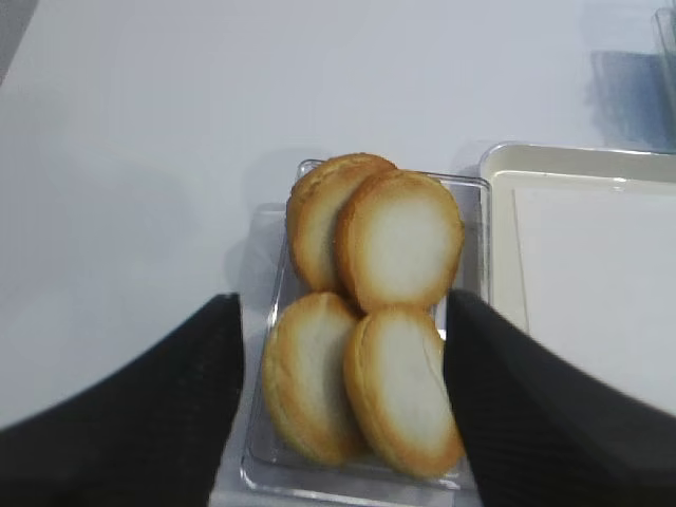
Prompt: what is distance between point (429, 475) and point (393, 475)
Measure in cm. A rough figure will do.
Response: Around 4 centimeters.

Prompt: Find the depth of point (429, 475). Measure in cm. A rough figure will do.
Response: Around 27 centimeters.

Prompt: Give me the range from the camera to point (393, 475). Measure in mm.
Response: Around 307 millimeters.

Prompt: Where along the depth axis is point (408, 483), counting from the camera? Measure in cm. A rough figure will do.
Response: Around 31 centimeters.

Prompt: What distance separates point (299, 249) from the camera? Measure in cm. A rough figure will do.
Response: Around 32 centimeters.

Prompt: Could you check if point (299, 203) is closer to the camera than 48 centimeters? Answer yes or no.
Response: Yes.

